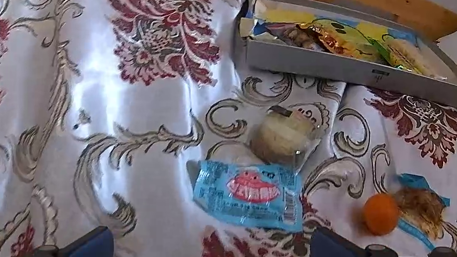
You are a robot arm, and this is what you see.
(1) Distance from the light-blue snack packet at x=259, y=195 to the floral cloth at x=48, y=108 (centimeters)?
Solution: 18.4 cm
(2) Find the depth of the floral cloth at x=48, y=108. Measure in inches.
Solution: 8.7 in
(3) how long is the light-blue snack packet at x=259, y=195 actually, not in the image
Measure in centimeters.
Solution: 8.9 cm
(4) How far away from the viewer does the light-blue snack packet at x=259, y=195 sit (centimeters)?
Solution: 24.5 cm
